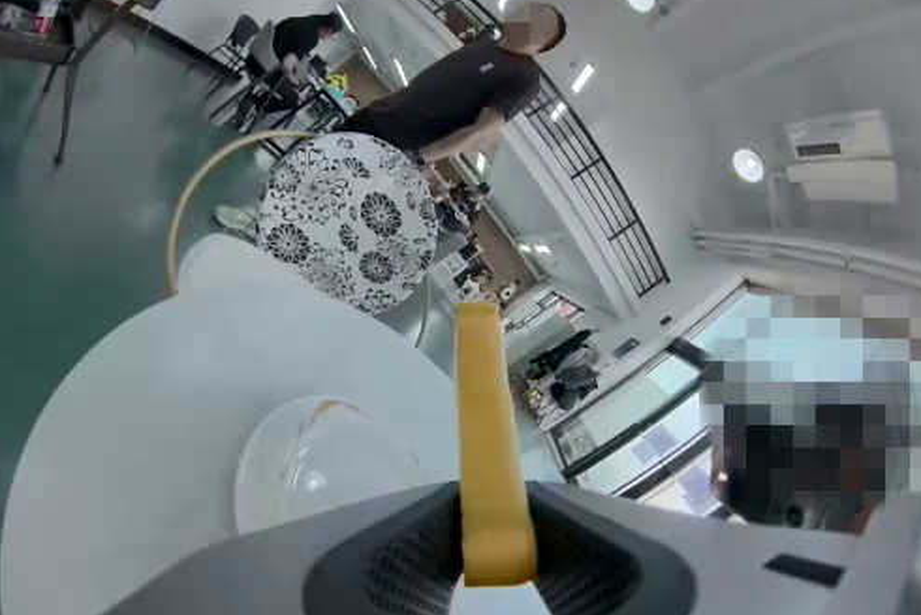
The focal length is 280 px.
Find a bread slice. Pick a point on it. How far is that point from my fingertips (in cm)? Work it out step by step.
Where the fingertips would meet: pixel (502, 477), depth ≈ 11.0 cm
Bread slice: pixel (480, 414), depth ≈ 10.8 cm
Forward = object depth - fingertip depth = 10.8 - 11.0 = -0.2 cm
Right of the fingertips ≈ -0.9 cm
Down from the fingertips ≈ -2.7 cm
Straight-line distance = sqrt(forward^2 + right^2 + down^2) = sqrt((-0.2)^2 + (-0.9)^2 + (-2.7)^2) = 2.9 cm
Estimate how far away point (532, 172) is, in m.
4.25
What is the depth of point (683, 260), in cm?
509.9
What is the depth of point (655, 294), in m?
5.20
